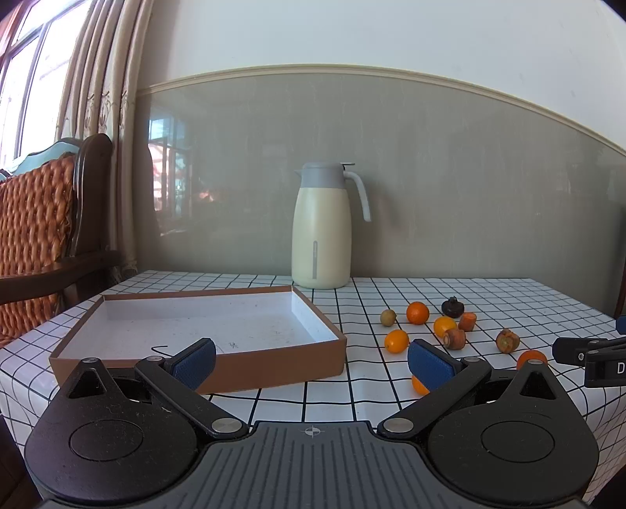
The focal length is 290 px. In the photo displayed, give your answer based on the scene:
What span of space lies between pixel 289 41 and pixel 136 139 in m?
0.542

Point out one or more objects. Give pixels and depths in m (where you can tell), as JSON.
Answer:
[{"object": "orange cushion", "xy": [35, 219]}, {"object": "shallow brown cardboard box", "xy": [204, 325], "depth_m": 0.430}]

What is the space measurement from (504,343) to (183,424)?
0.419 m

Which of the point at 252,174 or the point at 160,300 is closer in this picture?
the point at 160,300

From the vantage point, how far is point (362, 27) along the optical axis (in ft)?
2.096

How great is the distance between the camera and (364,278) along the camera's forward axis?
731 millimetres

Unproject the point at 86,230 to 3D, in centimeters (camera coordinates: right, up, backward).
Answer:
(-60.2, 10.7, -60.3)

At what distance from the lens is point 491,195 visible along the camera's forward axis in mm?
722

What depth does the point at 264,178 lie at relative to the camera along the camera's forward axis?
73.7cm

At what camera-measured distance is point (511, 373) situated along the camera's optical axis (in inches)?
3.20

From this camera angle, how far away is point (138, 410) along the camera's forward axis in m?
0.059

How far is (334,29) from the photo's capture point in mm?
645

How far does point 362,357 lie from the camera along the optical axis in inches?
14.35

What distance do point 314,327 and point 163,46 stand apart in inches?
38.98

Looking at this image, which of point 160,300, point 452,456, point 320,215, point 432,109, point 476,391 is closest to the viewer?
point 452,456

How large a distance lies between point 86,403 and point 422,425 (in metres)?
0.088

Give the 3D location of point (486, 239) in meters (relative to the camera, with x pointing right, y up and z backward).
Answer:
(0.507, 0.091, -0.749)

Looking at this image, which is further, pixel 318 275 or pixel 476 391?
pixel 318 275
